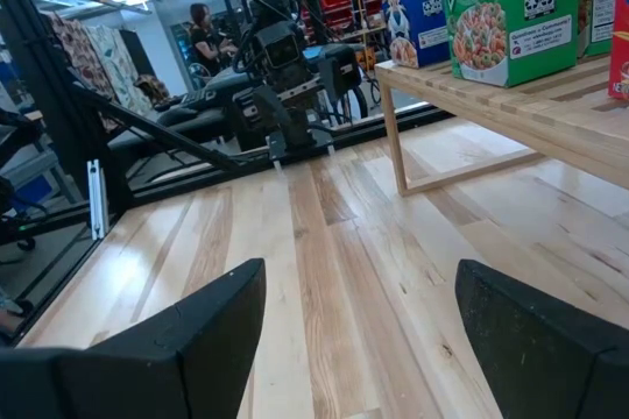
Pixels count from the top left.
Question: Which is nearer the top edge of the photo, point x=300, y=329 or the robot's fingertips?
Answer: the robot's fingertips

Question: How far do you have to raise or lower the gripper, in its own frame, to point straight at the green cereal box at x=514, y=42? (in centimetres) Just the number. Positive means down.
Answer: -7.0

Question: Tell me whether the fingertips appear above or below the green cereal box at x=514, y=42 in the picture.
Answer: below

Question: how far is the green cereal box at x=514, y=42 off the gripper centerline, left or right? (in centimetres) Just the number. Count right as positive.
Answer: +9.1

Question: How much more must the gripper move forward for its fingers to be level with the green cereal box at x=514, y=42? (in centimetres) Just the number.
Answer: 12.8

